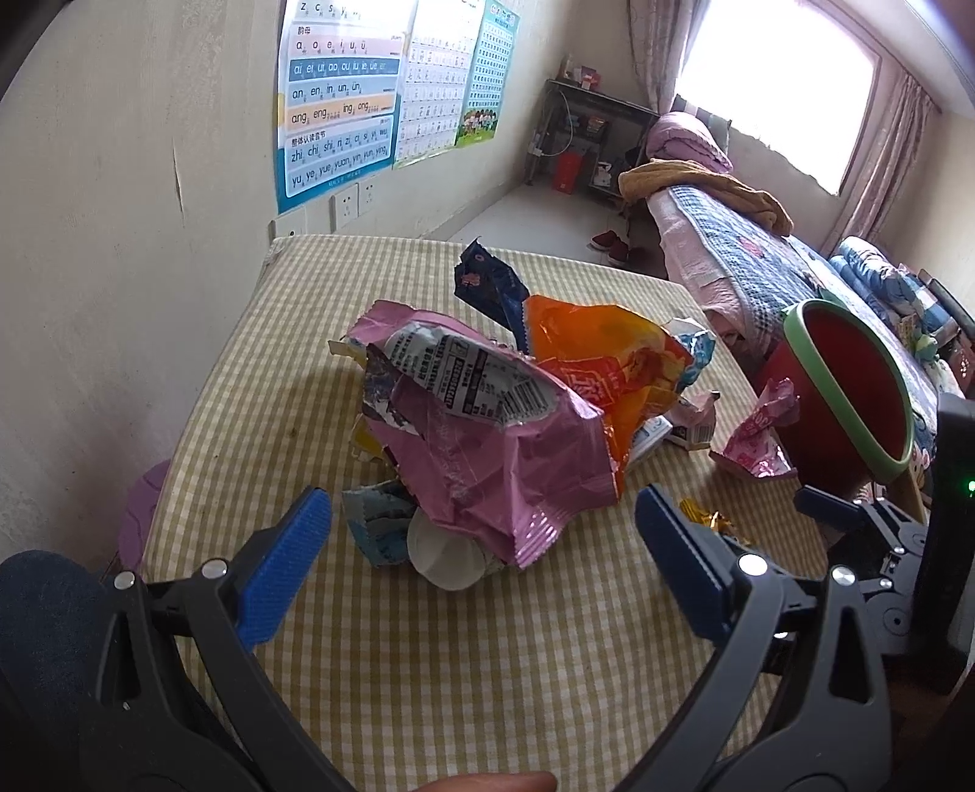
If a ripple spread out evenly in all directions from the camera, which object would it pass second, the round white plastic lid or the dark blue wrapper? -> the dark blue wrapper
Calling sorted(objects, key=lambda o: o.y) on pixel coordinates with y pointing down, which is first, the dark blue wrapper or the round white plastic lid? -> the dark blue wrapper
Reading the picture as a north-up map, is the dark blue wrapper further north than the round white plastic lid? -> yes
If a radar at the camera scanned the scene, which of the dark blue wrapper or the round white plastic lid would give the longer echo delay? -> the dark blue wrapper
